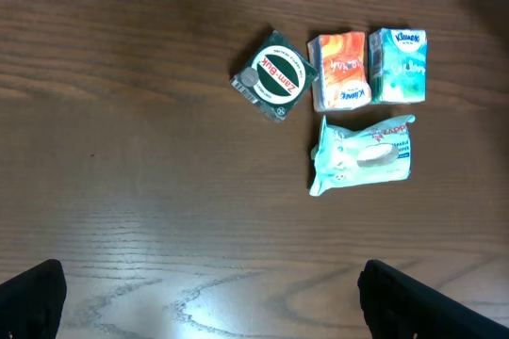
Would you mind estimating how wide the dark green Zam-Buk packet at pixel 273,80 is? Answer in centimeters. 6.0 centimeters
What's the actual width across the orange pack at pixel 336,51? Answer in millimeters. Around 46 millimeters, I'd say.
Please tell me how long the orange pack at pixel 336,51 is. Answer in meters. That's around 0.072 meters.
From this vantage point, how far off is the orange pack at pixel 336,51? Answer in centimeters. Roughly 29.9 centimeters from the viewpoint.
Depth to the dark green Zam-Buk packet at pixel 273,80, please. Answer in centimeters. Approximately 29.7 centimeters.
